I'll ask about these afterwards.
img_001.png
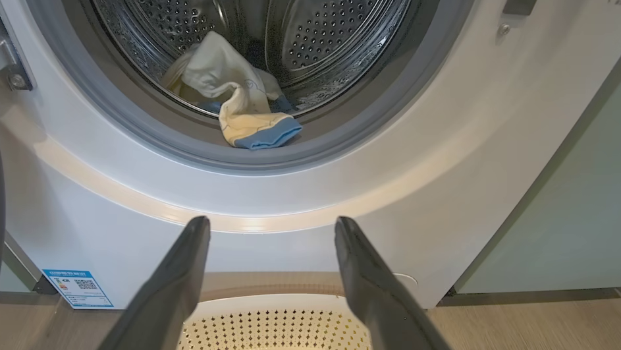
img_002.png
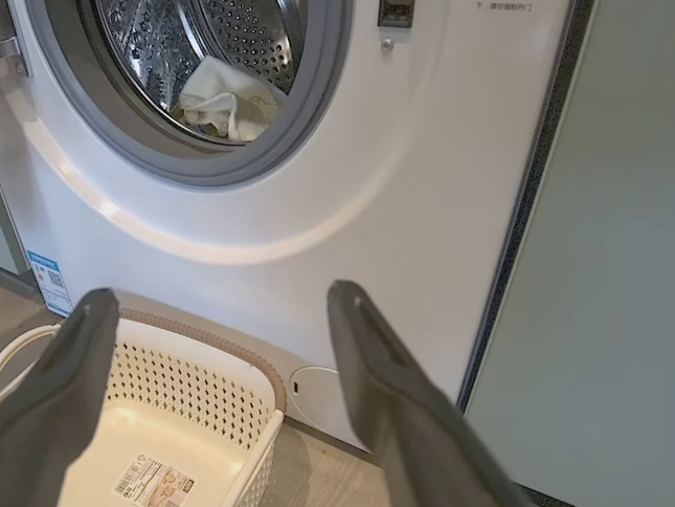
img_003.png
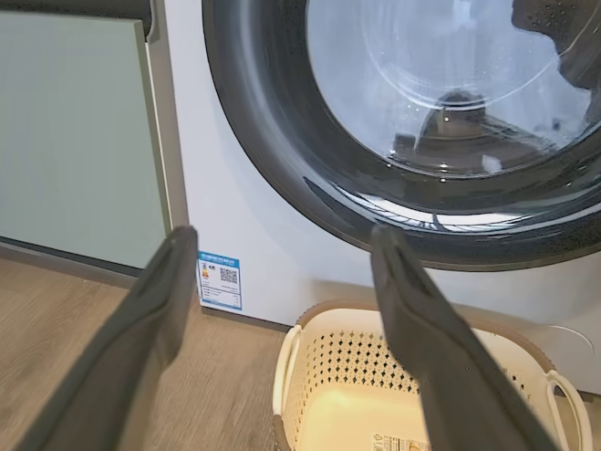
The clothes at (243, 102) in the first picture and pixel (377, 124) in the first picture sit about 6.5 in from each other.
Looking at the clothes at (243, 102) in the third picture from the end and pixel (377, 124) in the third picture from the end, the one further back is the clothes at (243, 102) in the third picture from the end.
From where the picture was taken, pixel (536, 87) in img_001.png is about 11.0 in away.
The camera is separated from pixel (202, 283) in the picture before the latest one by 21.4 in.
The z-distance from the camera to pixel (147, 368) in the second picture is 23.8 in.
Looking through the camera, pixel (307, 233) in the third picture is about 22.5 in away.
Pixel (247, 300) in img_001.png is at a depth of 16.3 in.
